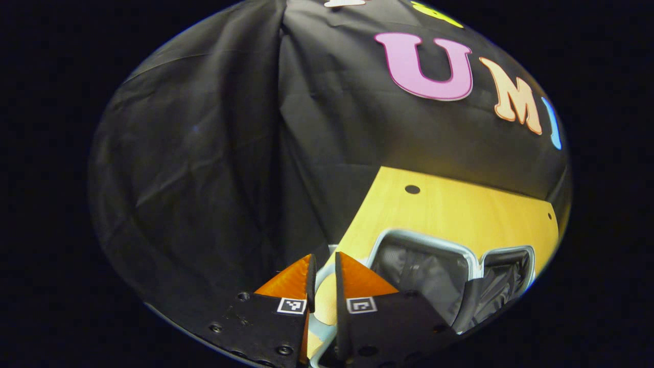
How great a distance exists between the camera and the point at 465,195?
0.411 m

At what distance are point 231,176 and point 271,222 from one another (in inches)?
10.31

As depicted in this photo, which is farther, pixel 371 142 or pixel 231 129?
pixel 371 142

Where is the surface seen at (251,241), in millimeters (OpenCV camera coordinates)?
(-261, 217, 501)

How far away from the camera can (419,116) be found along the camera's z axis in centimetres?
43.0

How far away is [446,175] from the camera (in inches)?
19.95

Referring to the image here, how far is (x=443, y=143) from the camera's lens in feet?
1.449

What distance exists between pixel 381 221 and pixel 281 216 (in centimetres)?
42.5

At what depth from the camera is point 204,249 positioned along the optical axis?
1.102 feet

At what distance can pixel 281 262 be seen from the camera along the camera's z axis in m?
0.638

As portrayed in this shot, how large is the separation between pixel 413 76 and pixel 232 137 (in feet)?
1.979

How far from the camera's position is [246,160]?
0.474 m

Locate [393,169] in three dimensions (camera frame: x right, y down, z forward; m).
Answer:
(0.264, -0.078, 0.604)

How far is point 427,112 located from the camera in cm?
40.4

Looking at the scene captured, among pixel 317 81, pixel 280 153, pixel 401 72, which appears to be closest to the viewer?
pixel 401 72

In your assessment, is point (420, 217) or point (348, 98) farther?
point (348, 98)

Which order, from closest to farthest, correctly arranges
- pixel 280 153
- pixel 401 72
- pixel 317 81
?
pixel 401 72, pixel 317 81, pixel 280 153

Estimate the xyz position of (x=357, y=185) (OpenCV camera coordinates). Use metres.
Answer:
(0.140, -0.005, 0.712)

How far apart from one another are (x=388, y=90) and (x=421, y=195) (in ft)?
1.323

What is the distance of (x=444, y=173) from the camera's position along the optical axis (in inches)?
19.85

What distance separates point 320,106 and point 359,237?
1.771 feet

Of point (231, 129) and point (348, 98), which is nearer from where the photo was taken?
point (231, 129)

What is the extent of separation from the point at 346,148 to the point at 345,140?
38 mm
